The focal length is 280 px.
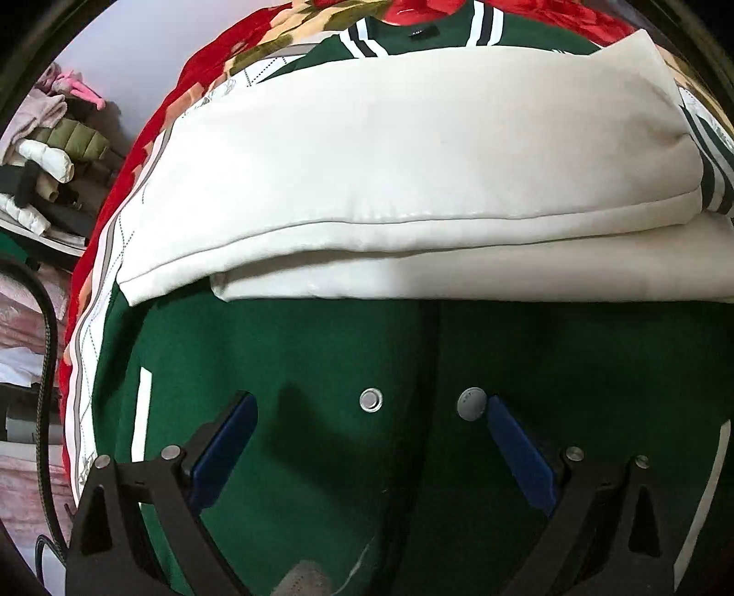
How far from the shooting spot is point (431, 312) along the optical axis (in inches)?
4.86

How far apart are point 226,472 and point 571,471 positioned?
11.0 cm

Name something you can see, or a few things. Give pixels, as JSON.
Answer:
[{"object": "red flowered blanket", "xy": [201, 68]}, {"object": "white quilted bedspread", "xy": [87, 348]}, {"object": "green jacket", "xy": [320, 358]}, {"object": "striped collar", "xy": [482, 20]}]

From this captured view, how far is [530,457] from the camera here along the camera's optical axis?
69mm

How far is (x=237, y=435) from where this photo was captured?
90 mm

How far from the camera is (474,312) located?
117 mm

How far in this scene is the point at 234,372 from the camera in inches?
5.84

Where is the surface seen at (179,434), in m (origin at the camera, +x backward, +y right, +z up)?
(-0.153, -0.140, -0.091)

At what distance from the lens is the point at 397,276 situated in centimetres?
10.5

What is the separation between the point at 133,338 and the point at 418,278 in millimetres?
265

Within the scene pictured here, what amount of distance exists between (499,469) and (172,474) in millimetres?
120

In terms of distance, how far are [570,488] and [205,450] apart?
0.107 meters

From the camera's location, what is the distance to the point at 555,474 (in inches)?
2.15

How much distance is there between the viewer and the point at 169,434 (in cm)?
15.6

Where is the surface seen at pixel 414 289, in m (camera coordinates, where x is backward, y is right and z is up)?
(-0.106, 0.017, 0.008)
